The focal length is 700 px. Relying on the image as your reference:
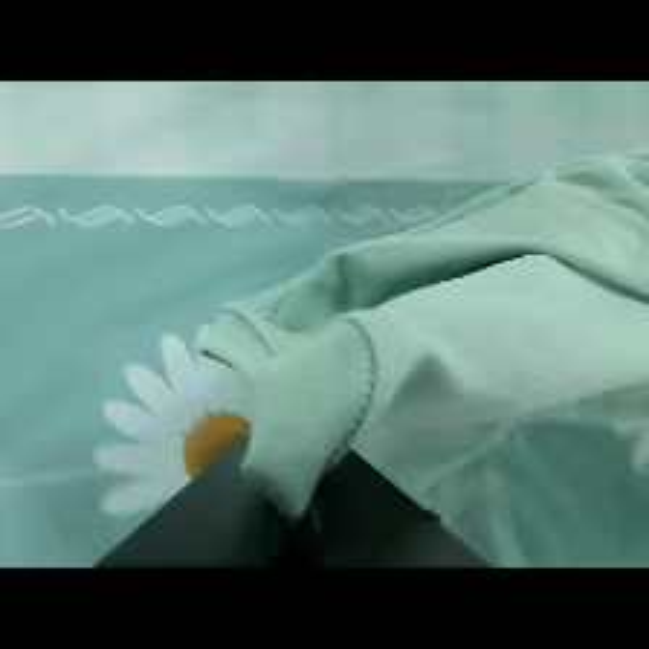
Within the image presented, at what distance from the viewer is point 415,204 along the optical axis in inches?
15.22

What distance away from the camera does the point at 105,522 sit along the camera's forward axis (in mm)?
316

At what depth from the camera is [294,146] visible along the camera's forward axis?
36.1 cm

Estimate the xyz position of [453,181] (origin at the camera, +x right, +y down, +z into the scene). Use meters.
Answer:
(0.086, -0.088, 0.397)

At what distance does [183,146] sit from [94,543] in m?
0.19

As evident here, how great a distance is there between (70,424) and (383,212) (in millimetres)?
194

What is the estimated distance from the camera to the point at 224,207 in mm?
345

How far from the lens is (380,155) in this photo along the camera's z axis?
0.38 metres

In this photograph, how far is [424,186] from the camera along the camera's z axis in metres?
0.39

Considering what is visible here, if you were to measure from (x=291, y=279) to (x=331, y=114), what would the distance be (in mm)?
93

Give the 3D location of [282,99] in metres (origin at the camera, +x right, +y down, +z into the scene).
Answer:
(-0.010, -0.122, 0.360)

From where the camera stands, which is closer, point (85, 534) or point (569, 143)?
point (85, 534)

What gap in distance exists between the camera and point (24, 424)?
1.000 feet

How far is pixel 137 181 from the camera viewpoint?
1.080ft

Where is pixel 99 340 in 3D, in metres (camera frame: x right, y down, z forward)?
(-0.093, 0.002, 0.319)

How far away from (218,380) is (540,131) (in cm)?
25.1

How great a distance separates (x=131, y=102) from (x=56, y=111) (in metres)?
0.04

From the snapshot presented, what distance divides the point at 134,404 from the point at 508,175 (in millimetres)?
253

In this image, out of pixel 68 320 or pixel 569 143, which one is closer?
pixel 68 320

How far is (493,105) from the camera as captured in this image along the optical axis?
0.41 meters
